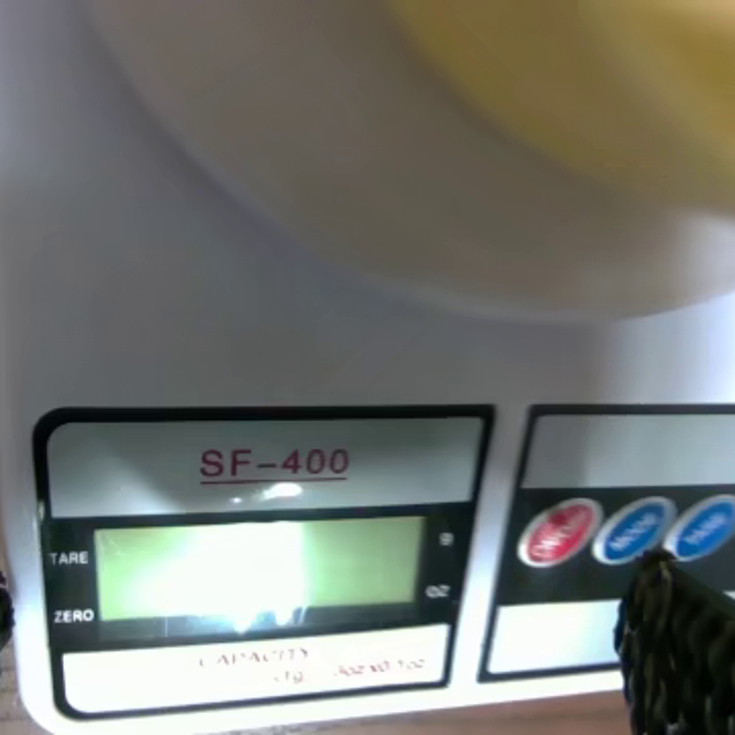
Operator: How long is the display located at (241, 572) at its longest point? (Unit: mm)
Robot: 50 mm.
Operator: I'm wondering how far the scale located at (350, 470) is from the display located at (241, 572). (Unit: mm)
Robot: 24 mm.
